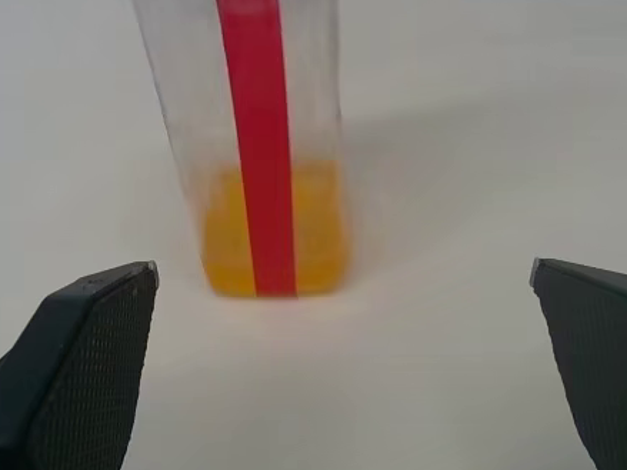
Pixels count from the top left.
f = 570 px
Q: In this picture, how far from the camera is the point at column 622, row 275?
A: 8.8 cm.
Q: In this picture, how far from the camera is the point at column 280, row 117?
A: 13.5 cm.
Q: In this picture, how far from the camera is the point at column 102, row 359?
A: 7.3 cm.
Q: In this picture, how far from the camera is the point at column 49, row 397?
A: 6.1 cm.
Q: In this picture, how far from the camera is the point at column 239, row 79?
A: 12.8 cm.
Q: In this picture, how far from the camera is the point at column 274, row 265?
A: 15.8 cm.
